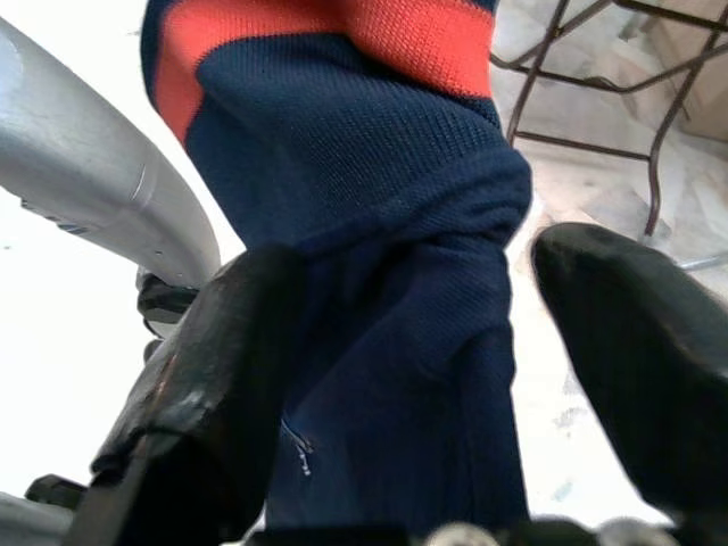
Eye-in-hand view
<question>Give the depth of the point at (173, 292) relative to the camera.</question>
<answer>Roughly 0.459 m from the viewpoint.</answer>
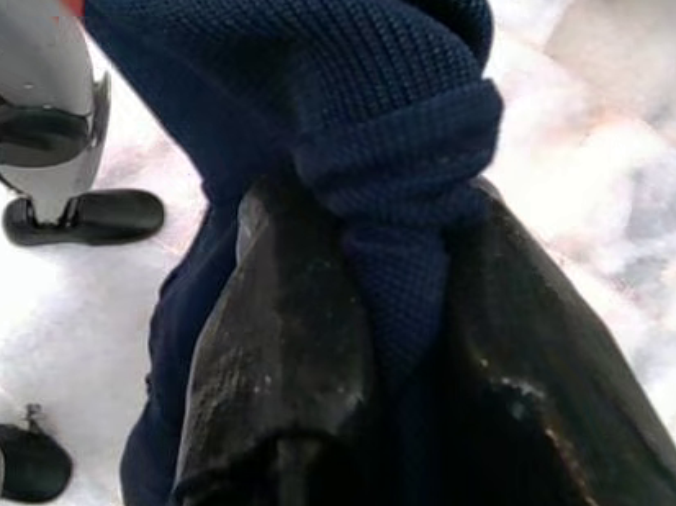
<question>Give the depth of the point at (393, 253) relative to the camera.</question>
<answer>Roughly 0.062 m from the viewpoint.</answer>
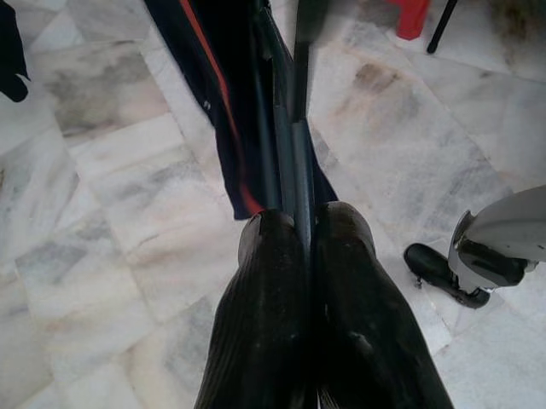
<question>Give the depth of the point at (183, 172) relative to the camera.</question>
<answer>Roughly 0.921 m from the viewpoint.</answer>
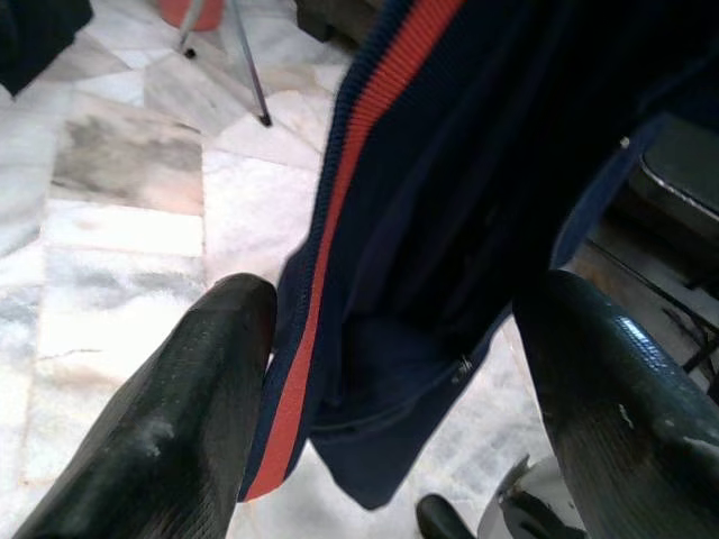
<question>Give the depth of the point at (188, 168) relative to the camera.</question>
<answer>Roughly 1.081 m from the viewpoint.</answer>
